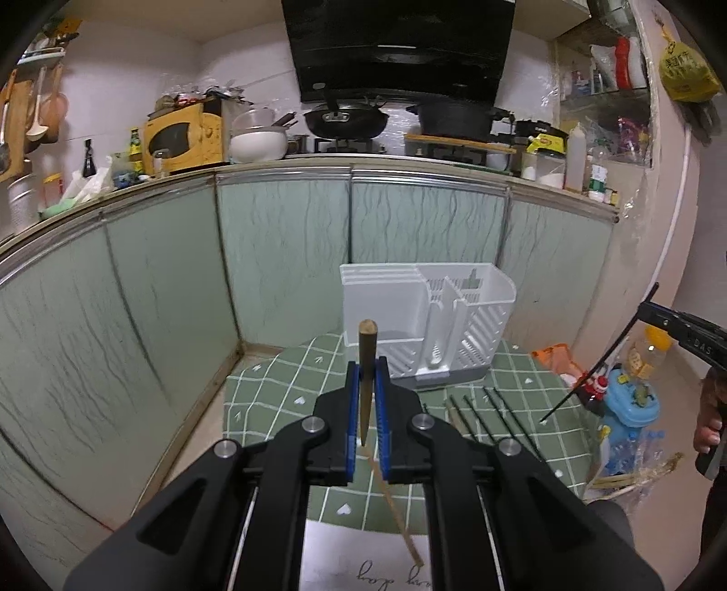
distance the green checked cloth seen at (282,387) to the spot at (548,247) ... 804 mm.
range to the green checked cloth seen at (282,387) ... 407 mm.
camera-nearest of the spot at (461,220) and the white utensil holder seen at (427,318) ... The white utensil holder seen at (427,318).
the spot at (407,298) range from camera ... 345 mm.
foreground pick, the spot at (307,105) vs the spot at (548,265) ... The spot at (548,265).
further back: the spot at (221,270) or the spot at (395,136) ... The spot at (395,136).
